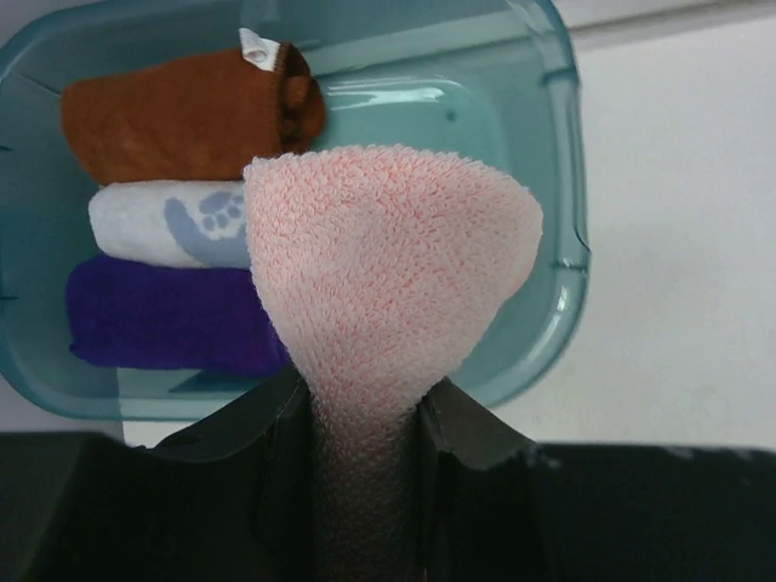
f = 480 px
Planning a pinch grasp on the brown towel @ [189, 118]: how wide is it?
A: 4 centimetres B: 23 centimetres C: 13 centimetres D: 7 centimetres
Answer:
D
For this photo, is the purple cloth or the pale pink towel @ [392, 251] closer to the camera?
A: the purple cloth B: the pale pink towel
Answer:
B
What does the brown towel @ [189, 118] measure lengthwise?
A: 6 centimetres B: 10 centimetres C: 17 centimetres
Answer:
C
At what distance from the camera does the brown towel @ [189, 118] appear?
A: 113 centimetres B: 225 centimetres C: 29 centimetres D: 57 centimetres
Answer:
C
